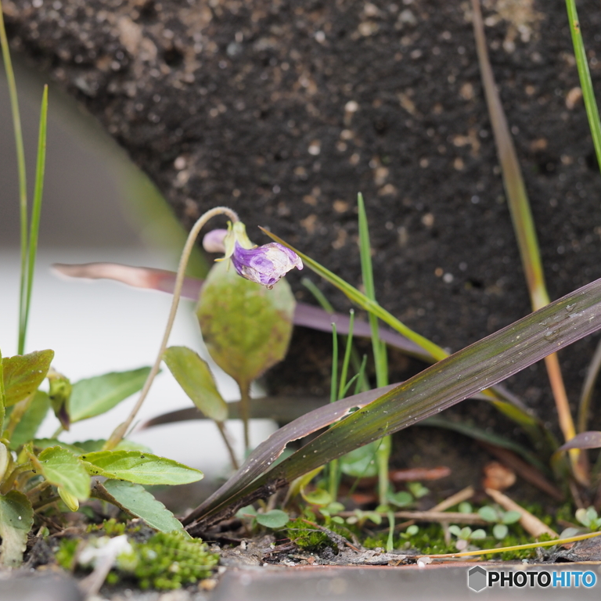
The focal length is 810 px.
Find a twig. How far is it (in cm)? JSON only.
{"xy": [430, 516], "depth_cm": 15.1}
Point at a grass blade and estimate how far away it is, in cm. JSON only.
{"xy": [424, 343], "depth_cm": 14.4}
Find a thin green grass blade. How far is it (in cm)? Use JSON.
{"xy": [379, 358], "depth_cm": 15.0}
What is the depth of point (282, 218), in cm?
17.2
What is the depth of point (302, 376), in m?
0.178
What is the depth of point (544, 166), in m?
0.171
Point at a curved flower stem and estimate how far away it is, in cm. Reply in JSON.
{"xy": [170, 320], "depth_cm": 13.2}
